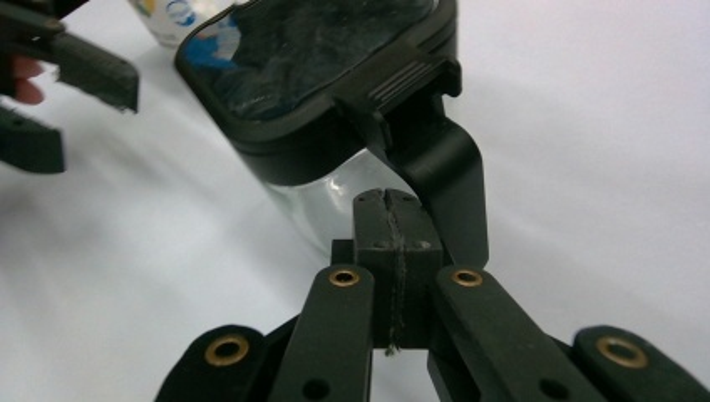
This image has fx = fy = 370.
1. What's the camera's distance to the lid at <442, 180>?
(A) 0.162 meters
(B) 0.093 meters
B
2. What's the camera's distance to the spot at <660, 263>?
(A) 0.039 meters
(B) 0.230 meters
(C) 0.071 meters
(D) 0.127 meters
D
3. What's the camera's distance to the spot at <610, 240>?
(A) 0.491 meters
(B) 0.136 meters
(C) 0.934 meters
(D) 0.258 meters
B
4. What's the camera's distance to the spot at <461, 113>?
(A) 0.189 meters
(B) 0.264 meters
A
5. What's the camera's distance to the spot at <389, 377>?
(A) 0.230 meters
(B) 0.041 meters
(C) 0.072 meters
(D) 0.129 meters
D
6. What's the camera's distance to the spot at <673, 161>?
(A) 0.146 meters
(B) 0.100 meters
A
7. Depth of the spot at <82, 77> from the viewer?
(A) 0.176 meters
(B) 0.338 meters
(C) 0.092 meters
A
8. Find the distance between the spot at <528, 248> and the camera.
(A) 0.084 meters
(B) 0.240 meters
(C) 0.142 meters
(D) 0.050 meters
C
